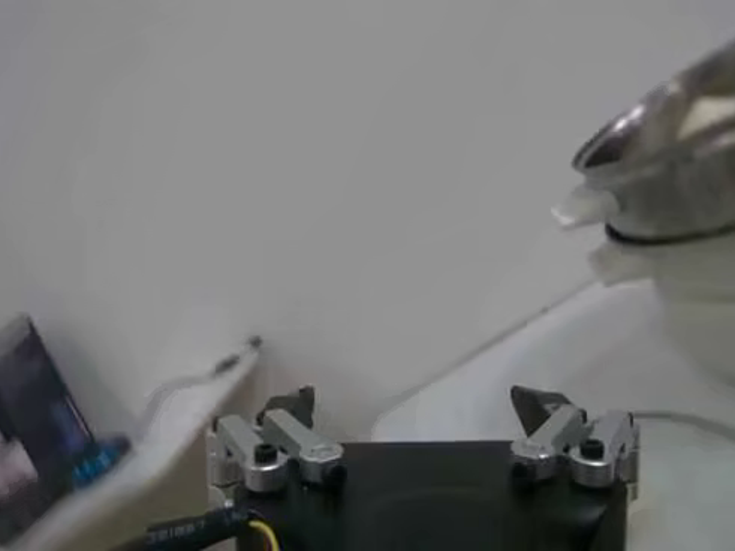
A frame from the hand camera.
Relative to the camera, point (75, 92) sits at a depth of 76.2 centimeters.
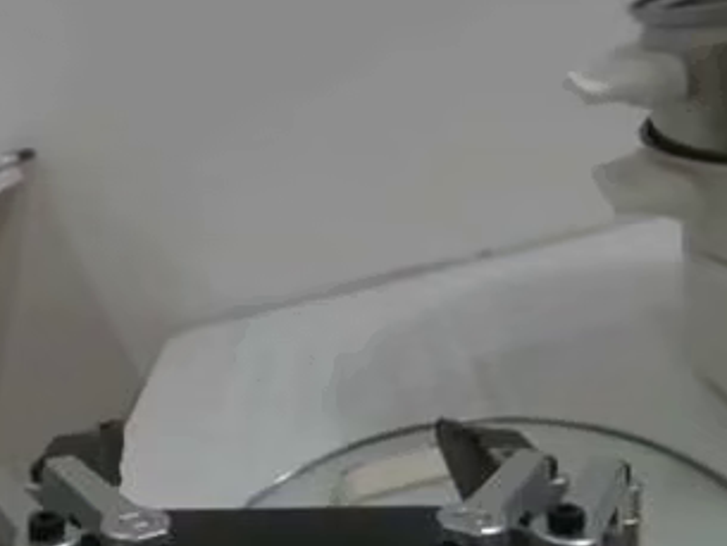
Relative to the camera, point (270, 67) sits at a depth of 72.1 centimeters.
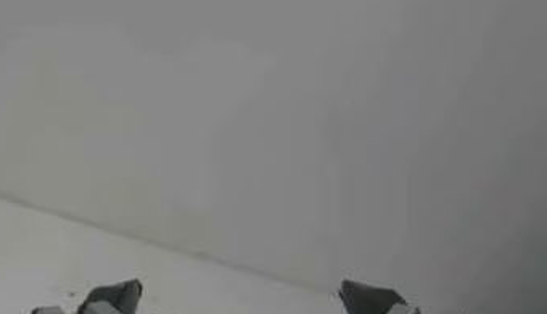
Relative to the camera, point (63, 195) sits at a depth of 54.4 centimeters.
